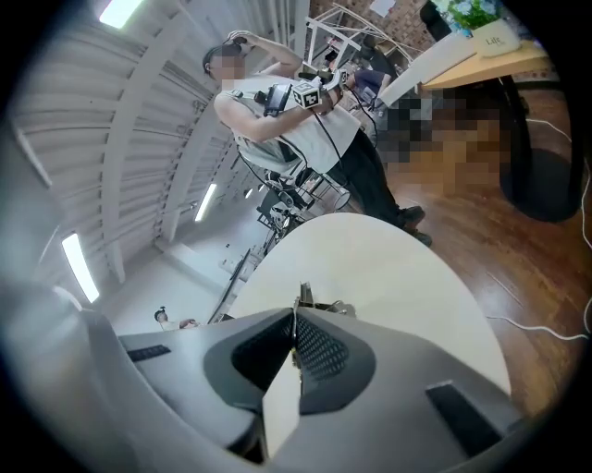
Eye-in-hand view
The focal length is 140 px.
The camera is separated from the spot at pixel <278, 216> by 1.27 meters.
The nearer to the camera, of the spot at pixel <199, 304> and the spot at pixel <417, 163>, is the spot at pixel <417, 163>.
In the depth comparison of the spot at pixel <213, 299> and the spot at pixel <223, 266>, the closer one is the spot at pixel <213, 299>.
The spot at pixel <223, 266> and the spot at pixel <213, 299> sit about 1.05 meters from each other.
